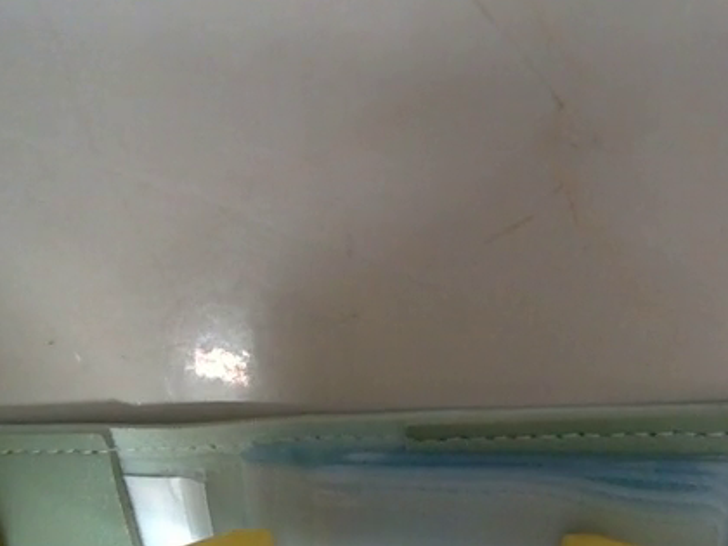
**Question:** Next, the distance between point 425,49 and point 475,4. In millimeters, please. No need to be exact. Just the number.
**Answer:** 7

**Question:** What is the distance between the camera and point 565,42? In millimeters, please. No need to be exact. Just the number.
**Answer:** 77

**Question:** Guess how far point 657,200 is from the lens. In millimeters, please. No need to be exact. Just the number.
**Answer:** 79

